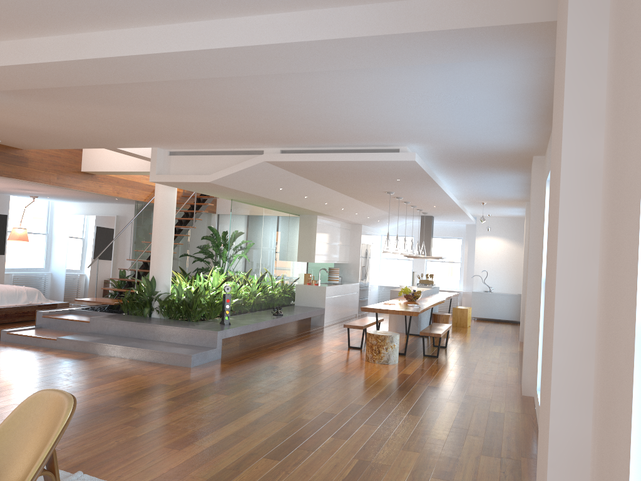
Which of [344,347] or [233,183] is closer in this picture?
[233,183]

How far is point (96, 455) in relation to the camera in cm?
378

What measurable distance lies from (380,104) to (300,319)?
614 cm

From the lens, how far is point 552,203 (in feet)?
7.31

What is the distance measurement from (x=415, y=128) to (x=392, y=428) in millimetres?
2755

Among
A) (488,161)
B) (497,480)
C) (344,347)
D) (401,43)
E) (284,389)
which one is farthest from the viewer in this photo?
(344,347)

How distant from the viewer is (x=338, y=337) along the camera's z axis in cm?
986

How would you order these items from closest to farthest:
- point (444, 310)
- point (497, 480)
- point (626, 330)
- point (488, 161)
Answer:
point (626, 330), point (497, 480), point (488, 161), point (444, 310)

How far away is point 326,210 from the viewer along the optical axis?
10.6 metres

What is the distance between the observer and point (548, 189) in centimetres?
568

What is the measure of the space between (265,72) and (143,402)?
10.6 ft

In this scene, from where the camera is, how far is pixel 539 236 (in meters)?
6.26

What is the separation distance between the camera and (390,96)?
4301mm

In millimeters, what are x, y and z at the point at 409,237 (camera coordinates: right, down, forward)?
(2573, -82, 16124)

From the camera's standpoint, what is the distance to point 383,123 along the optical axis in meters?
5.19

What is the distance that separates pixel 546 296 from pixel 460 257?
13583mm

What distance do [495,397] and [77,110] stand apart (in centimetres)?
524

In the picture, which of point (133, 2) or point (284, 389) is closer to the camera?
point (133, 2)

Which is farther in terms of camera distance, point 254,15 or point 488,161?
point 488,161

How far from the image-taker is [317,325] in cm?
1141

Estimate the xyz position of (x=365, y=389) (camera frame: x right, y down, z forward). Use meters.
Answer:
(0.50, 1.64, 6.12)

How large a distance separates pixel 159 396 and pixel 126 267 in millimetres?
7711

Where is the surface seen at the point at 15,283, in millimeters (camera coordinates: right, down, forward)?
(-6729, 945, 12240)
